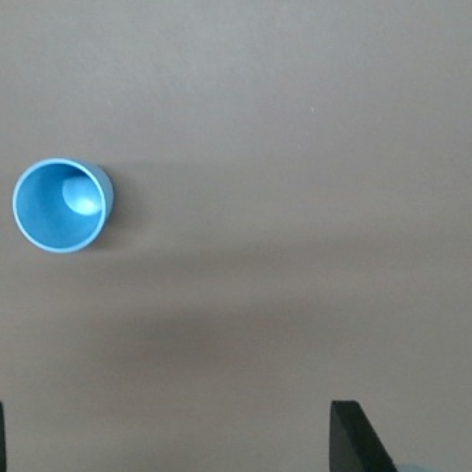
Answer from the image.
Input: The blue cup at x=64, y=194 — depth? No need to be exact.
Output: It's about 563 mm away.
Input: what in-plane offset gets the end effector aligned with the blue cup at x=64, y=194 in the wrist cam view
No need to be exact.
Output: The offset is 132 mm to the left and 37 mm up.
